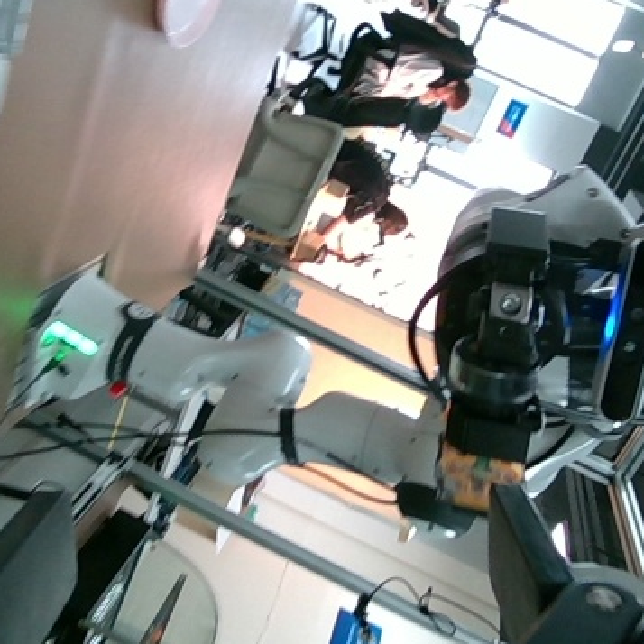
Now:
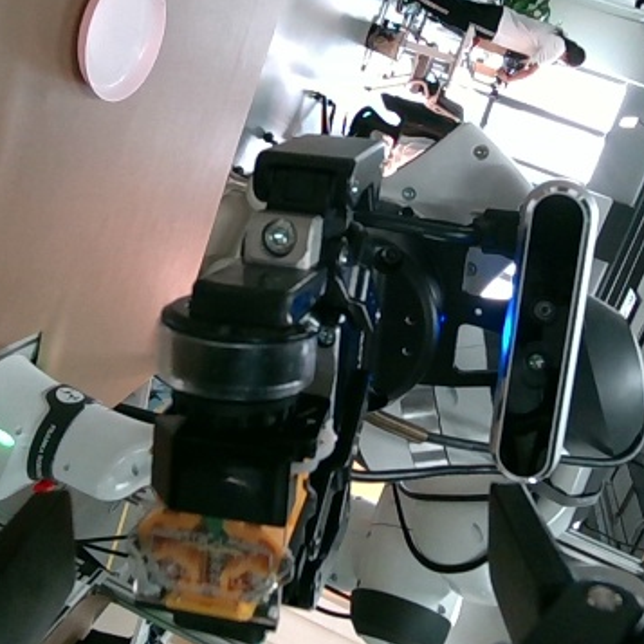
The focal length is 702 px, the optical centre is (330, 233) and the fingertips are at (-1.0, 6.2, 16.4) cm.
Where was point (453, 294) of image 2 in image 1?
[569, 296]
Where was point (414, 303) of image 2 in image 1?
[552, 310]
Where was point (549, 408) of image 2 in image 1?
[634, 380]
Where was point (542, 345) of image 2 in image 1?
[633, 336]
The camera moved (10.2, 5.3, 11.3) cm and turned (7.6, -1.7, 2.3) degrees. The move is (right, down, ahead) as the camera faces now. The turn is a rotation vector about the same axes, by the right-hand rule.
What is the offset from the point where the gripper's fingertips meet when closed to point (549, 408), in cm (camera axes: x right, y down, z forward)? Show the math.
In image 1: (634, 380)
Lens distortion: small
Without the rotation = (634, 380) rotated by (-7.6, 1.7, -2.3) degrees = (679, 470)
Shift in x = 679 - 549 = 130 px
Pixels from centre = 679 - 330 = 349 px
Depth = (focal length * move right - pixels from centre * move ahead) / shift = (702 * 10.2 - 349 * 11.3) / 130 = (7160.4 - 3943.7) / 130 = 3216.7 / 130 = 24.7 cm
Right of the camera = (x - centre x) * depth / focal length = (549 - 330) * 24.7 / 702 = 7.7 cm
Down from the camera = (y - centre y) * depth / focal length = (408 - 233) * 24.7 / 702 = 6.2 cm
From the fingertips = (right, down, depth) - fingertips = (7.7, 6.2, 24.7) - (-1.0, 6.2, 16.4) = (8.7, 0.0, 8.3) cm
Is that point where the fingertips would close? no
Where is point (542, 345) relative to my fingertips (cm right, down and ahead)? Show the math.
In image 1: (633, 336)
Lens distortion: small
Without the rotation = (633, 336) rotated by (-7.6, 1.7, -2.3) degrees = (673, 422)
Shift in x = 673 - 542 = 131 px
Pixels from centre = 673 - 330 = 343 px
Depth = (focal length * move right - pixels from centre * move ahead) / shift = (702 * 10.2 - 343 * 11.3) / 131 = (7160.4 - 3875.9) / 131 = 3284.5 / 131 = 25.1 cm
Right of the camera = (x - centre x) * depth / focal length = (542 - 330) * 25.1 / 702 = 7.6 cm
Down from the camera = (y - centre y) * depth / focal length = (345 - 233) * 25.1 / 702 = 4.0 cm
From the fingertips = (right, down, depth) - fingertips = (7.6, 4.0, 25.1) - (-1.0, 6.2, 16.4) = (8.6, -2.2, 8.7) cm
Is that point where the fingertips would close? no
